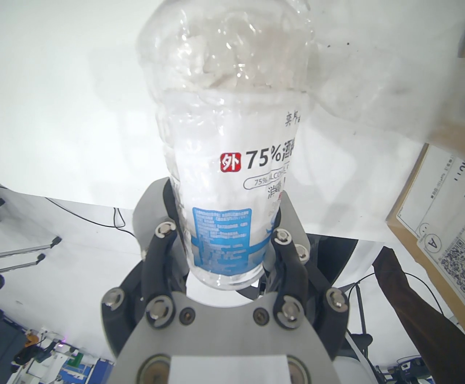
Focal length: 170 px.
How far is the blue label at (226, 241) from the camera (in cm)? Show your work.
Actual span ≈ 4.0 cm
Endpoints: (191, 241), (267, 242)
Span in pixels = √((267 - 191)² + (242 - 241)²) = 76 px
Depth = focal length · actual span / span in pixels = 170 · 4.0 / 76 = 8.9 cm
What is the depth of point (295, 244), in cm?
8.7
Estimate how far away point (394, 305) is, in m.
0.689
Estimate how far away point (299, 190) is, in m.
0.167
